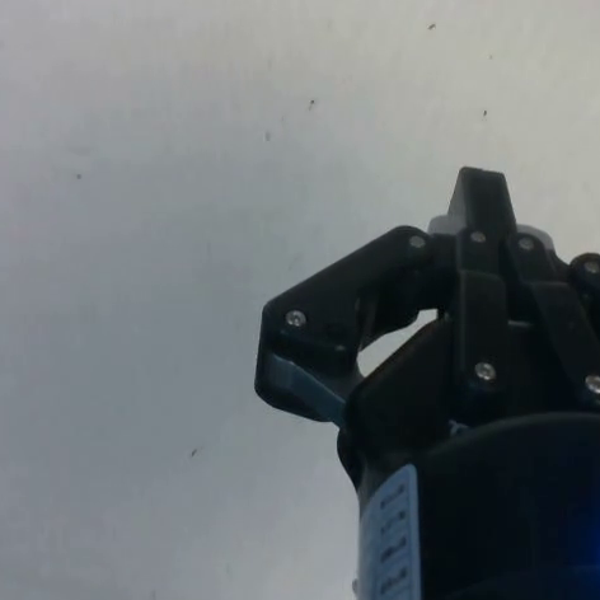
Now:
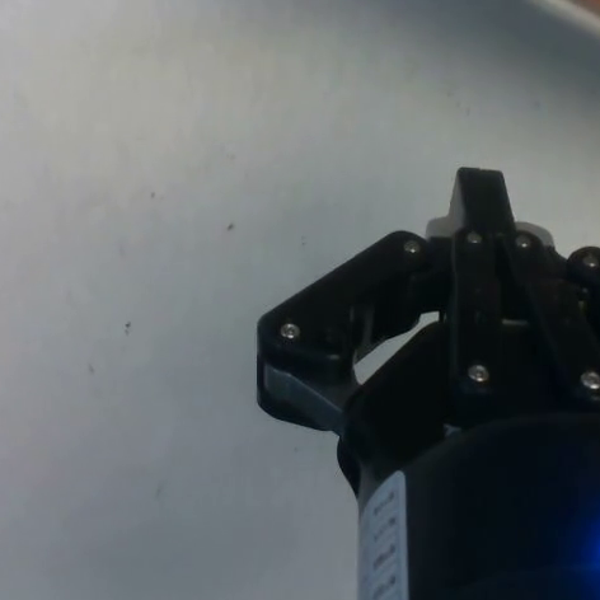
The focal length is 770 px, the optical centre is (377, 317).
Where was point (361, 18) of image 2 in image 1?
out of view
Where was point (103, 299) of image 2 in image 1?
[298, 73]
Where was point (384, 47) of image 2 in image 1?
out of view
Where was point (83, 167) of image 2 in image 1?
out of view
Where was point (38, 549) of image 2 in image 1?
[171, 298]
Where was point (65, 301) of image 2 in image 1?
[263, 68]
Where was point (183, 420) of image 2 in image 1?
[334, 204]
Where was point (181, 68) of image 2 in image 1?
out of view
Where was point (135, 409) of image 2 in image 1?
[294, 185]
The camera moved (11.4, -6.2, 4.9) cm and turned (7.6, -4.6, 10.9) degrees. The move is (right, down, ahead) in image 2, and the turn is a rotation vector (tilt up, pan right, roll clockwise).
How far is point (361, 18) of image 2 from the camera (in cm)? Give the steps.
Match in image 1: out of view, so can't triangulate
Depth ≈ 35.7 cm
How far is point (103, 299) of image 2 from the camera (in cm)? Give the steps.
Match in image 1: (298, 73)
Lens distortion: small
Without the rotation = (298, 73) rotated by (-7.6, 4.6, -10.9) degrees = (328, 195)
Disparity in x = 328 - 103 = 225 px
Pixels from centre = 328 - 377 = -49 px
Depth = (focal length * move right - pixels from centre * move ahead) / disparity = (770 * 11.4 - (-49) * 4.9) / 225 = (8778 - (-240.1)) / 225 = 9018.1 / 225 = 40.1 cm
